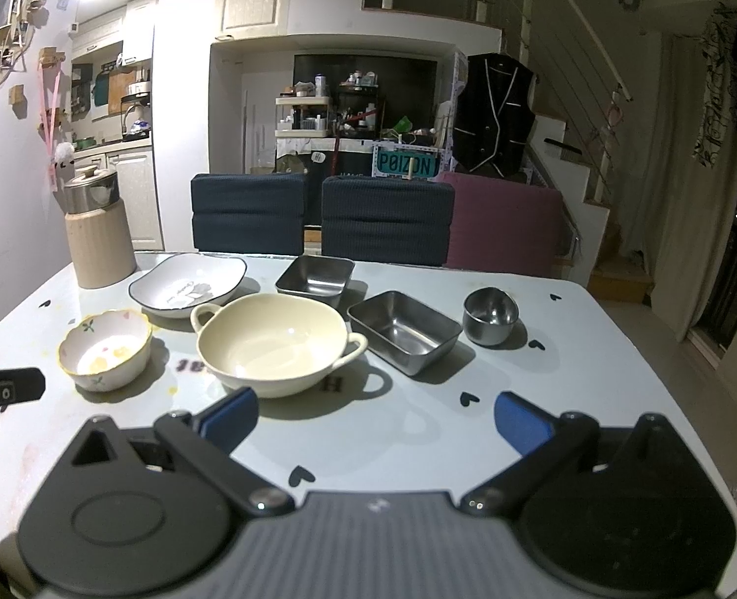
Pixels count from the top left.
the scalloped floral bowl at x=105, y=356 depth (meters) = 0.40
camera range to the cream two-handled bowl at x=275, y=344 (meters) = 0.47
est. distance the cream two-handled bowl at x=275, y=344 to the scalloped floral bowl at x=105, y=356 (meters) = 0.25
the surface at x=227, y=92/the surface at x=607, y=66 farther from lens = surface at x=227, y=92
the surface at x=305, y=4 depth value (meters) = 1.51
